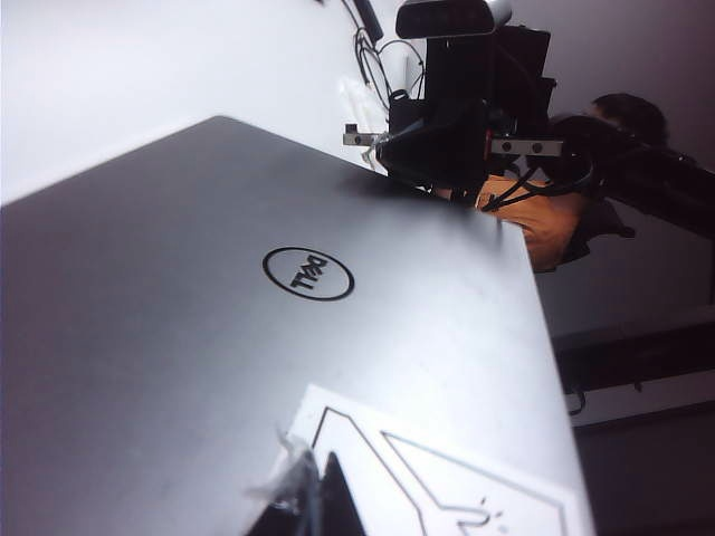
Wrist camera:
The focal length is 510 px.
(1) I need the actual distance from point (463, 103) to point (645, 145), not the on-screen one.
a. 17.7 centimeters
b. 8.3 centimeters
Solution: a.
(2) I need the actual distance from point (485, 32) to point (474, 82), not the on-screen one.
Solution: 3.1 centimeters
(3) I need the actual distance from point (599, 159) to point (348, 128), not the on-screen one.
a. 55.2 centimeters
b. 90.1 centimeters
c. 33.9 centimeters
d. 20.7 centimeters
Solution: d.
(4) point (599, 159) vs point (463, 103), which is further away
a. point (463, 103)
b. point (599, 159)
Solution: b.
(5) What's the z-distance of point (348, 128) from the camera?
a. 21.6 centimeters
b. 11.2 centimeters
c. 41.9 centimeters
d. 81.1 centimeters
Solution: c.
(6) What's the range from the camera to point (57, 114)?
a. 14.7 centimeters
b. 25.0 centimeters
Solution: b.
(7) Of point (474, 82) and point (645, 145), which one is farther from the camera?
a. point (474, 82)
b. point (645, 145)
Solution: b.
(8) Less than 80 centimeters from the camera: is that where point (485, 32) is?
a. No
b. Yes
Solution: b.
